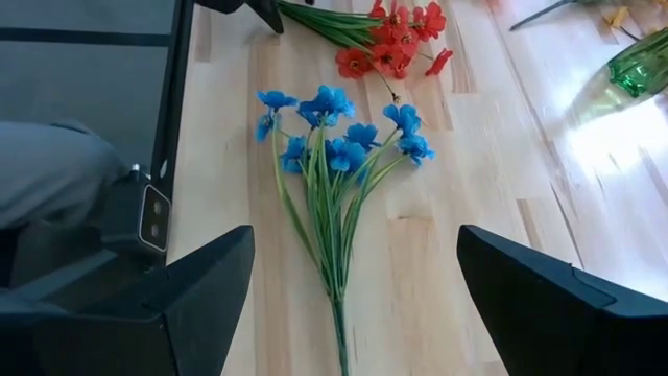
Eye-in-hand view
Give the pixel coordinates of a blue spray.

(334, 146)

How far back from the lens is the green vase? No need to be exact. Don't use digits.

Three hundred eighty-five millimetres.

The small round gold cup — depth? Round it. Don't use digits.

No small round gold cup in view.

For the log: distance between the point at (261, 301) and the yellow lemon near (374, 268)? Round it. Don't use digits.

No yellow lemon in this image.

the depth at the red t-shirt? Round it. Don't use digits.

Not in the image.

